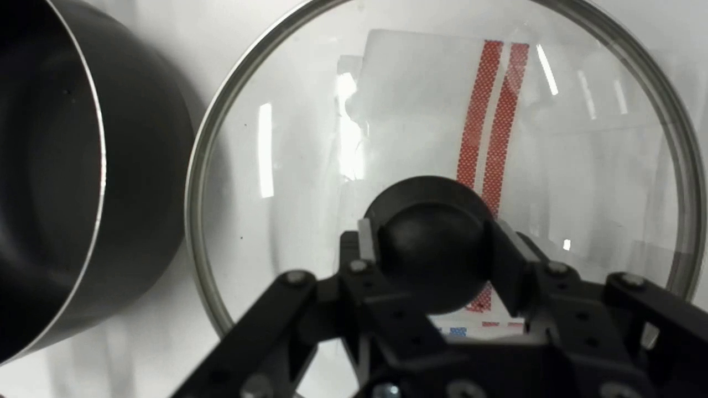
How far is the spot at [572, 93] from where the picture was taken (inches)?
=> 8.5
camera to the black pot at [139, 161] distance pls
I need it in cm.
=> 22.3
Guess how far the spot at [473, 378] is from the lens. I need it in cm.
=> 7.5
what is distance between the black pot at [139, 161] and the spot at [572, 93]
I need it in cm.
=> 23.7
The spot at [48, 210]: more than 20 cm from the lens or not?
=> yes
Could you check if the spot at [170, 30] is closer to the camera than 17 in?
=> yes
